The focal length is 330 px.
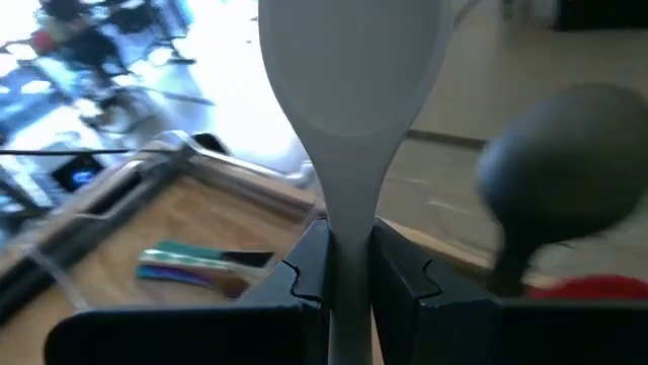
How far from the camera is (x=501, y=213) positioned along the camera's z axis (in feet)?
0.509

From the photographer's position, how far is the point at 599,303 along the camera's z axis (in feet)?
0.119

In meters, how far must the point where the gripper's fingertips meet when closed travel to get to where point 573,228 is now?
0.100

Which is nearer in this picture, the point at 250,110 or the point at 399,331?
the point at 399,331

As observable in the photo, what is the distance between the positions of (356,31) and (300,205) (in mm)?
270

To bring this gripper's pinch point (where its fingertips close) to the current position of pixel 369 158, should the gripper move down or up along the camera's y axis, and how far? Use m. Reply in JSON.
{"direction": "up", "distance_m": 0.024}

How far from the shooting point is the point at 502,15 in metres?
2.446

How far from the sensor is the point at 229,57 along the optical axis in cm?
368.5

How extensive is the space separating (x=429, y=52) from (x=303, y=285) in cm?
6.8

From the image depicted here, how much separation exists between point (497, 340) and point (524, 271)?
0.415 ft

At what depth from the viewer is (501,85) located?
1849 millimetres

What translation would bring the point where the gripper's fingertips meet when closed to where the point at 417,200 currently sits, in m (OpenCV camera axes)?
(0.406, 0.070, 1.341)

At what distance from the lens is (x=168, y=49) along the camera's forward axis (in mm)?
3703

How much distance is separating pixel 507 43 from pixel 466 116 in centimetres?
81.3

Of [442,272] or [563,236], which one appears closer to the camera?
[442,272]

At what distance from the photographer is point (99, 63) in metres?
3.200

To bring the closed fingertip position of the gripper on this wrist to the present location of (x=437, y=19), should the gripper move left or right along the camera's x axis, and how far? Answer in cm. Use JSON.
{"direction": "right", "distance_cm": 2.0}

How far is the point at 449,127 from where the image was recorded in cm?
174.1

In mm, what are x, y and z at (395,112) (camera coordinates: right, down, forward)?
(20, -18, 89)

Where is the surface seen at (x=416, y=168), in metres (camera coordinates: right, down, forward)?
(0.452, -0.055, 1.588)

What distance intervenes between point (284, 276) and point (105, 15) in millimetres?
4079

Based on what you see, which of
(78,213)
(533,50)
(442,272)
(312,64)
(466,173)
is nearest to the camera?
(442,272)

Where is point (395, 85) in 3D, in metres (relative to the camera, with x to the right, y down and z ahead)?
(0.020, -0.026, 0.089)

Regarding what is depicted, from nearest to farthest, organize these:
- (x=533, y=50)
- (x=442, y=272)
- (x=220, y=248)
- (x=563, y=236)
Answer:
(x=442, y=272)
(x=563, y=236)
(x=220, y=248)
(x=533, y=50)

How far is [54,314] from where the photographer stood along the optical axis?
1.180 feet

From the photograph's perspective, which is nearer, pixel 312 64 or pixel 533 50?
pixel 312 64

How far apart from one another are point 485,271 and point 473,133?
158.4 centimetres
